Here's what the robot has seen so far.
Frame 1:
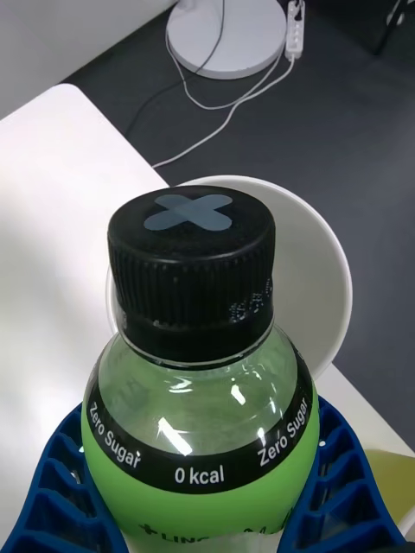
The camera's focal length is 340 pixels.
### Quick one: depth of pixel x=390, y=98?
1.48 m.

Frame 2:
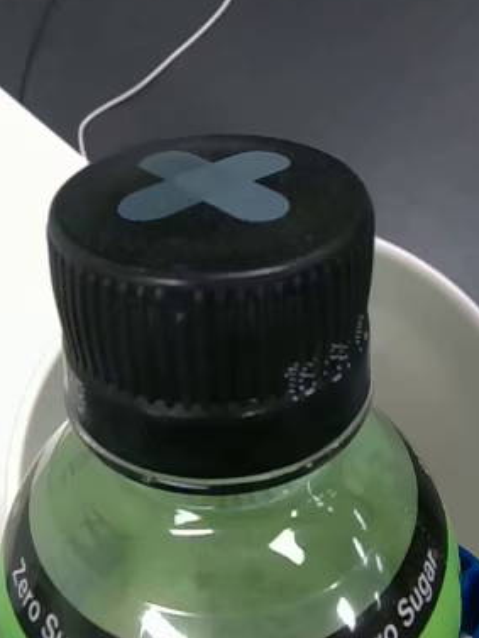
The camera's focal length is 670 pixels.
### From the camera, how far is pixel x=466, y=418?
0.30 m.

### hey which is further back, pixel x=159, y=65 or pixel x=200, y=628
Pixel x=159, y=65.

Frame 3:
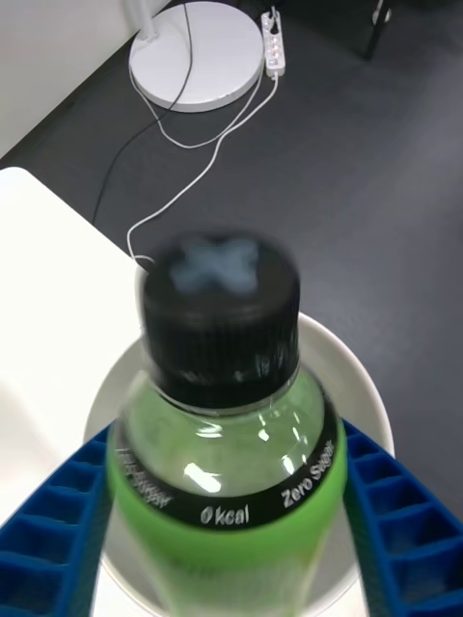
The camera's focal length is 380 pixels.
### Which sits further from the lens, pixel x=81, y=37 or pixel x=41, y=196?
Pixel x=81, y=37.

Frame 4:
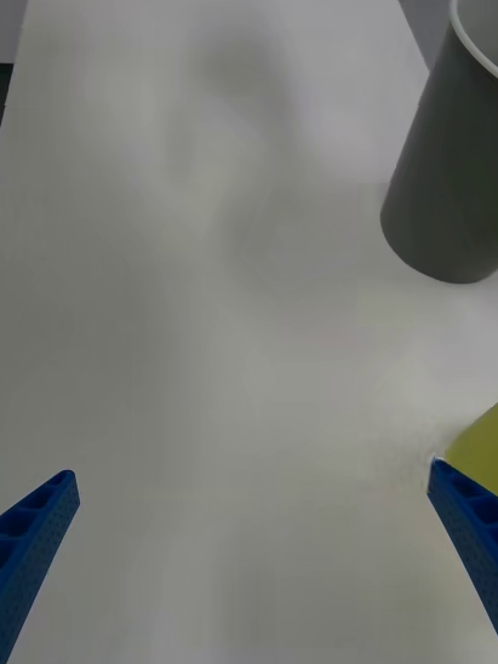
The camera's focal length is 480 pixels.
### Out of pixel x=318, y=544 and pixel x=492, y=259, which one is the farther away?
Pixel x=492, y=259.

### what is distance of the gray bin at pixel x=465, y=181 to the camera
0.42 m.

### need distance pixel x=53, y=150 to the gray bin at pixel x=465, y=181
0.44 m.

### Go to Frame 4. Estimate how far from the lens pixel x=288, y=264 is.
0.52 m.

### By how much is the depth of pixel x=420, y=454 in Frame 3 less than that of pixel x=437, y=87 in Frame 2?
0.25 m.

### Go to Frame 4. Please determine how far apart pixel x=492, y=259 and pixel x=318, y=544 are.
0.34 m.

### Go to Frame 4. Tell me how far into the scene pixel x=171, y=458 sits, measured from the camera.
0.40 m.

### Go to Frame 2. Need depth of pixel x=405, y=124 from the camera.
1.30 m.

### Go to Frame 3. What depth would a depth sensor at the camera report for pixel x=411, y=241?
1.28 m.

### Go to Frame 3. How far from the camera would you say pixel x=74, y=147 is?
1.53 m.

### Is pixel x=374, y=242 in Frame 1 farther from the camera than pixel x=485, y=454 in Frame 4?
Yes.

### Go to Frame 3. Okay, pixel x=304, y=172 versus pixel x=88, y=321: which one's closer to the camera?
Pixel x=88, y=321.

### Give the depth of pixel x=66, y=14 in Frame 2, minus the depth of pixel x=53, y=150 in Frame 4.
0.89 m.

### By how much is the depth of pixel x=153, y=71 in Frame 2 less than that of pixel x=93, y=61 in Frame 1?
0.25 m.

